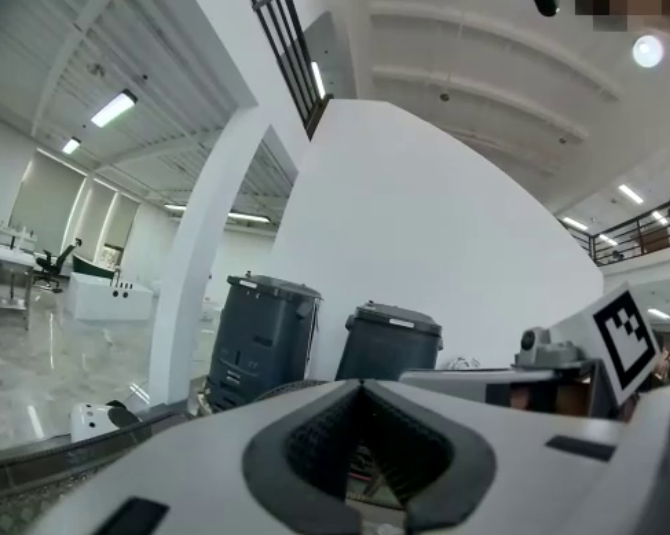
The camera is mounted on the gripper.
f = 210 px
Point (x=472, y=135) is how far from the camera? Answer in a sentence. Relative to the camera, point (x=472, y=135) sits at a depth of 4.62 metres.
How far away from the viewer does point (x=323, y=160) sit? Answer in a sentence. Point (x=323, y=160) appears at a camera distance of 2.36 metres.
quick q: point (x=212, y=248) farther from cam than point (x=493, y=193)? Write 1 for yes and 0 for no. 0
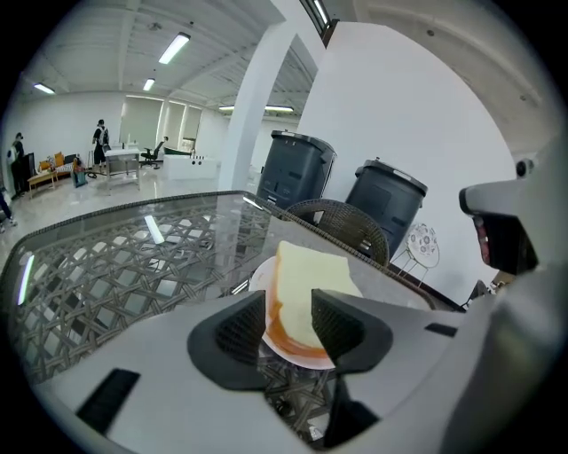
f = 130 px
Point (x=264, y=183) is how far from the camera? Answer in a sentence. Relative to the camera, point (x=264, y=183) sits at a depth of 1.27 metres.
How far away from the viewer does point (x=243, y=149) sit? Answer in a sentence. Point (x=243, y=149) appears at a camera distance of 1.20 metres.
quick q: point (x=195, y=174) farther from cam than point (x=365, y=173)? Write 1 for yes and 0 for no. 1
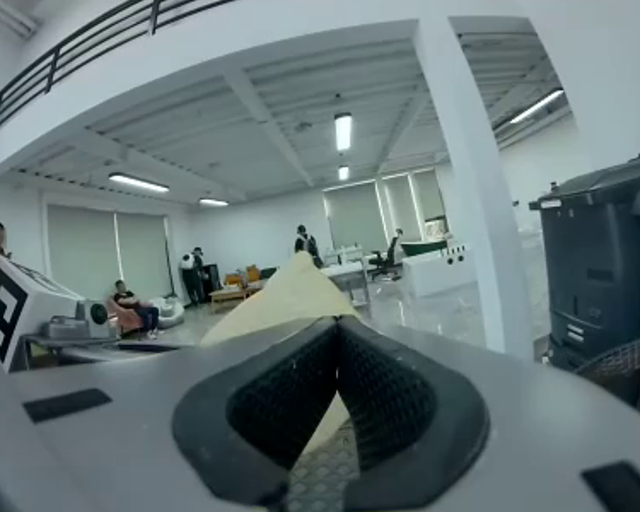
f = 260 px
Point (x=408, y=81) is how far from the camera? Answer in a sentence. Relative to the camera, point (x=408, y=81) sits at a depth of 2.39 metres.
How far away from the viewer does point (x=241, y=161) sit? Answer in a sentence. Point (x=241, y=161) appears at a camera distance of 4.04 metres.
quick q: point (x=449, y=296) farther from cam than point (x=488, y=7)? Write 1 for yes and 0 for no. 1
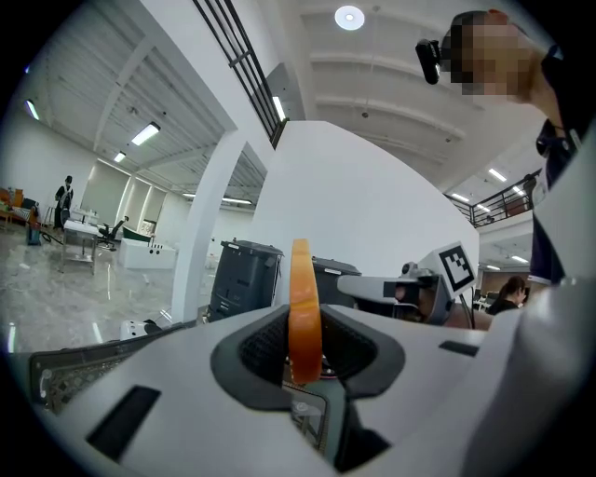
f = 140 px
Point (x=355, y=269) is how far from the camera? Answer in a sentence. Relative to the camera, point (x=355, y=269) sits at a depth of 1.23 metres.
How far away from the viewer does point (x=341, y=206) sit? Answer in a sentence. Point (x=341, y=206) appears at a camera distance of 2.03 metres.
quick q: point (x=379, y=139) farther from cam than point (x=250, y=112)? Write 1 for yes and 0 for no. 1
